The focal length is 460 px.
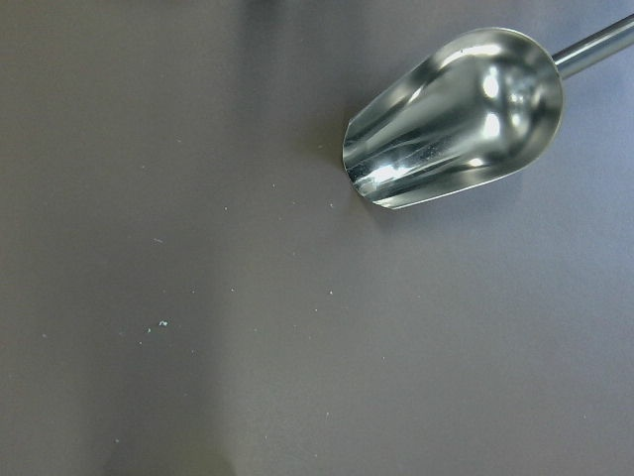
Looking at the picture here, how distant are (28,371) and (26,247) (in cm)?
8.3

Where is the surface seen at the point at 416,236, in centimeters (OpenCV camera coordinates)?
(7.1, 0.0, 33.2)

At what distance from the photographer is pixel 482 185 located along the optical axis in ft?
1.10

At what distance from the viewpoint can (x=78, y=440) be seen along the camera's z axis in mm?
310

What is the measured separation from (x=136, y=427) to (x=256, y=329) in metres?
0.10

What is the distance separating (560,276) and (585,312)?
0.04 metres

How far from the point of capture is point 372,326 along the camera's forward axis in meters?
0.33

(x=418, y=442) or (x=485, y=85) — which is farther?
(x=418, y=442)

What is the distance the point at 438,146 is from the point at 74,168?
246 millimetres

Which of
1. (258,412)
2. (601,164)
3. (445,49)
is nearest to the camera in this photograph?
(445,49)

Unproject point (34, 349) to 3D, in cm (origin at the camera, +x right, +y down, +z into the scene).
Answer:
(-19.1, 7.6, 30.6)

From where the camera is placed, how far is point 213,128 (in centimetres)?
31.8

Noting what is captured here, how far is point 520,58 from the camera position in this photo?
0.30 meters

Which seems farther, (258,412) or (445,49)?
(258,412)

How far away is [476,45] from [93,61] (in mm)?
257

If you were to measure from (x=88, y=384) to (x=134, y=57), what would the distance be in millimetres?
225

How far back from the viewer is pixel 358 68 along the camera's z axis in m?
0.33

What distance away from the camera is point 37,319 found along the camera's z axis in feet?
1.01

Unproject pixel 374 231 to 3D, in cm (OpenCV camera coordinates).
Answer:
(4.1, -0.4, 32.9)

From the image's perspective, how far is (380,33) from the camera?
1.081 ft

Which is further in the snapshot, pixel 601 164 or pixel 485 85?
pixel 601 164

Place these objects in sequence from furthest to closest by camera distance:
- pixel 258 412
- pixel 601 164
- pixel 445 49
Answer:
1. pixel 601 164
2. pixel 258 412
3. pixel 445 49

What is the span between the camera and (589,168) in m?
0.34
